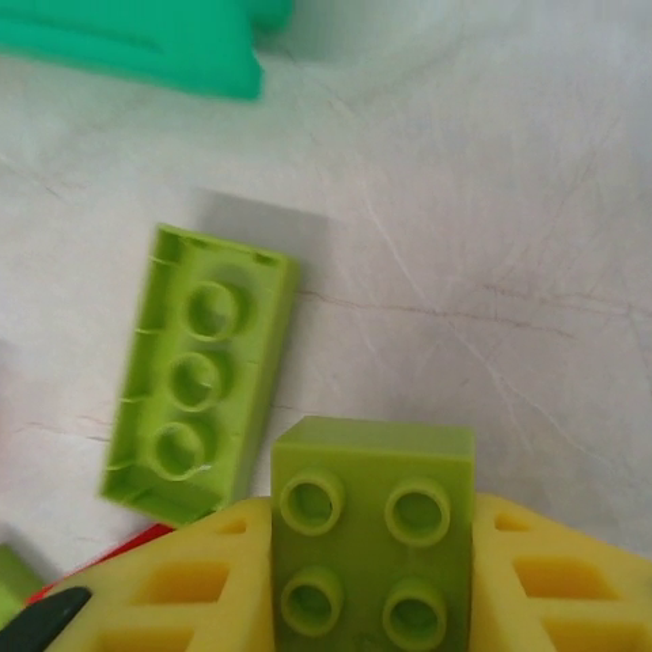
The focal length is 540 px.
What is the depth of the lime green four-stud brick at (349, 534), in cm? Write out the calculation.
Real span ≈ 2.8 cm
Opposite edges: (272, 534), (472, 534)
Span in pixels = 472 − 272 = 200 px
Depth = focal length × real span / span in pixels = 540 × 2.8 / 200 = 7.6 cm
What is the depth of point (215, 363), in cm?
11.5
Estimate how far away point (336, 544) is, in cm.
7.6
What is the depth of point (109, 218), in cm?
13.5
